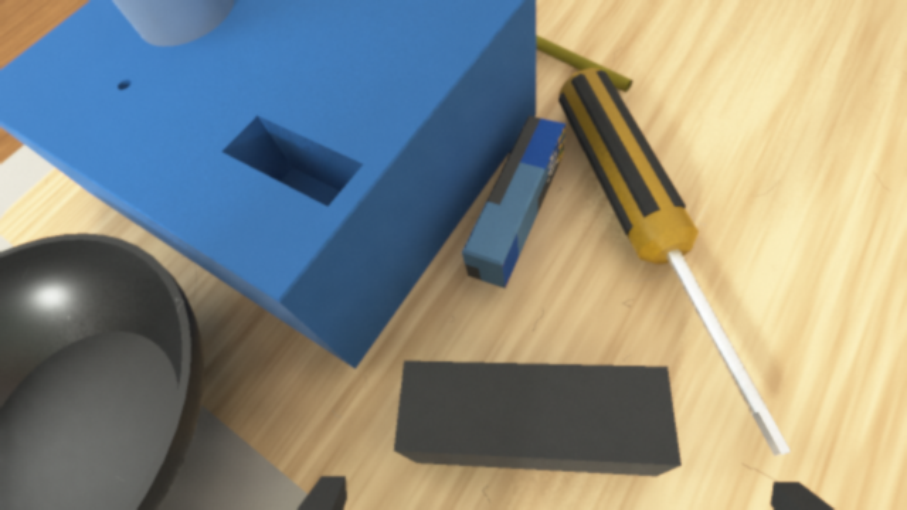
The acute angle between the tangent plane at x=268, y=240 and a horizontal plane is 0 degrees.
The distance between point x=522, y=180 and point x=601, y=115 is 3 cm.
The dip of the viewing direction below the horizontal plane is 60 degrees.
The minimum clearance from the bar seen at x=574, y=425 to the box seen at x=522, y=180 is 3 cm.
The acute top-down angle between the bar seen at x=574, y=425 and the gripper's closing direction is 3 degrees.
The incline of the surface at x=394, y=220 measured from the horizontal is 90 degrees.
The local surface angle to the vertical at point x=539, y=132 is 90 degrees.
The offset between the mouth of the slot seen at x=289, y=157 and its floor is 2 cm.
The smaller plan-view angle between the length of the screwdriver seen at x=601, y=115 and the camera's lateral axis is 76 degrees.
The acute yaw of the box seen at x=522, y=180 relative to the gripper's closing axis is 66 degrees.
